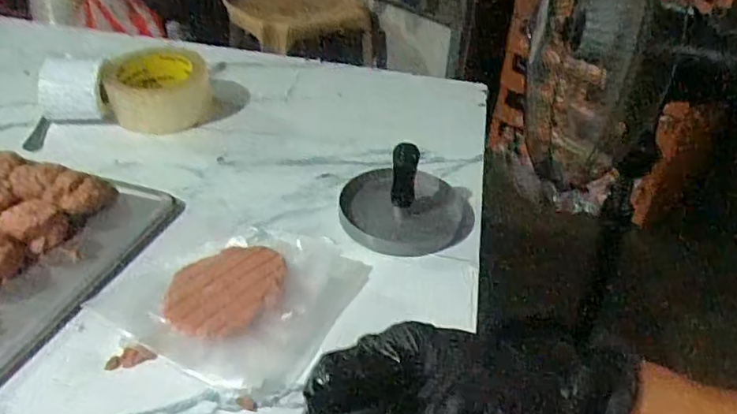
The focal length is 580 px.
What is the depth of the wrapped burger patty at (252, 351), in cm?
42.9
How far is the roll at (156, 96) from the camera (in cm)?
62.9
